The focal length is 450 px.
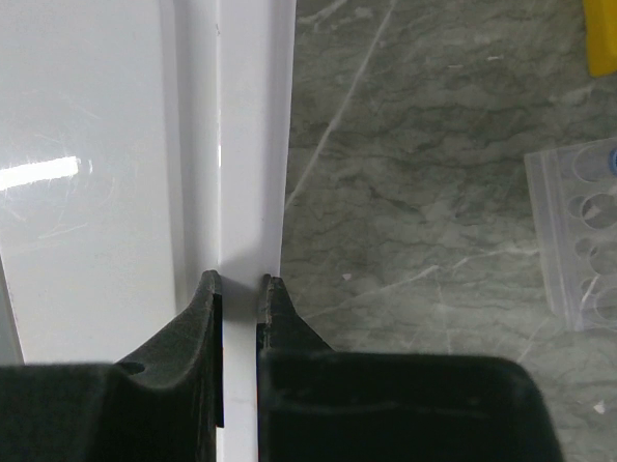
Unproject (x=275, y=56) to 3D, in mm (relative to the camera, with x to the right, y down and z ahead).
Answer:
(-9, -46, 118)

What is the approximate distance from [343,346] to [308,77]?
0.149 meters

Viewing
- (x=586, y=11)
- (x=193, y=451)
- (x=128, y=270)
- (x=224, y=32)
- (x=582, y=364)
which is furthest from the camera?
(x=582, y=364)

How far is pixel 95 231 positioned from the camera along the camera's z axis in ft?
0.454

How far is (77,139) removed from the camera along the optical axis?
128 millimetres

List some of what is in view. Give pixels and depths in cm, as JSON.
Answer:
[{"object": "white lid", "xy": [80, 107], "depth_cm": 12.5}]

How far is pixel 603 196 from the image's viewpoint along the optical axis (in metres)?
0.215

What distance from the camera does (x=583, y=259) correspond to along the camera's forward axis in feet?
0.722

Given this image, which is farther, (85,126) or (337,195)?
(337,195)

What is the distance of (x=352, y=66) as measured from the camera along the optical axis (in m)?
0.234

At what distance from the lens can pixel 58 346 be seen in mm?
153

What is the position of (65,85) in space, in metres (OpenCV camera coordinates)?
(-0.069, -0.042, 0.122)

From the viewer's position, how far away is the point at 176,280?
5.81 inches

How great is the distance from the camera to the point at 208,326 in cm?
9.6

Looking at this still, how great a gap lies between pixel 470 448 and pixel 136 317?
0.459 feet

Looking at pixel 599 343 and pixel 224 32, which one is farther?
pixel 599 343

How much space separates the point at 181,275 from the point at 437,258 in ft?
0.458

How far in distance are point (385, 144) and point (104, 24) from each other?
151 millimetres
